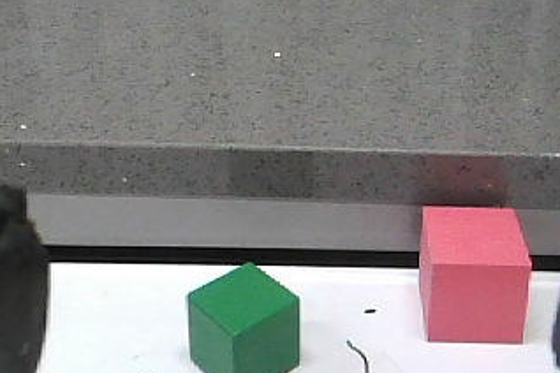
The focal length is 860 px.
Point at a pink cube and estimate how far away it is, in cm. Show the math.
Position in the image: (472, 247)
Opposite edges: (473, 340), (477, 208)
Apparent span = sqrt((477 - 473)**2 + (340 - 208)**2) = 132 px
Physical span ~ 8.1 cm
Distance = focal length * physical span / apparent span = 860 * 8.1 / 132 = 52.8 cm
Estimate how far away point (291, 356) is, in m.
0.510
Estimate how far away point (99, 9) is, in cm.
79.7
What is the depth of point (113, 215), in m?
0.602
